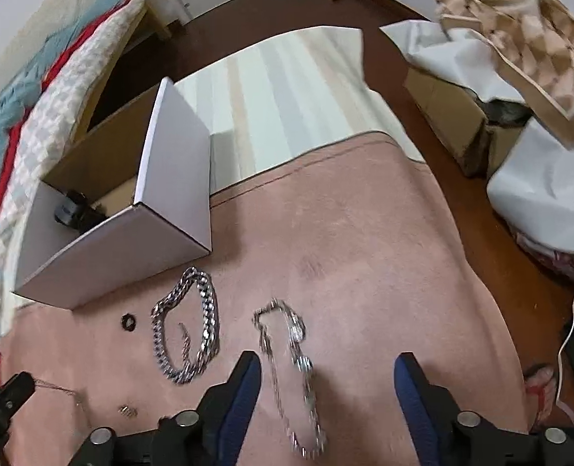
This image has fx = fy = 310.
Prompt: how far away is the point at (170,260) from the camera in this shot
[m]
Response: around 0.199 m

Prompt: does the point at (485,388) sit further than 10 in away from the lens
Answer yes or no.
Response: no

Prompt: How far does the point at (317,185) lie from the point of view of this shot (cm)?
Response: around 19.7 cm

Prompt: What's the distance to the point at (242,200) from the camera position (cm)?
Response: around 21.2 cm

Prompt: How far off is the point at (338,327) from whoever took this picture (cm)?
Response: around 15.4 cm

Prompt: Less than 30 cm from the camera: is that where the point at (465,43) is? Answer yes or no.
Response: no

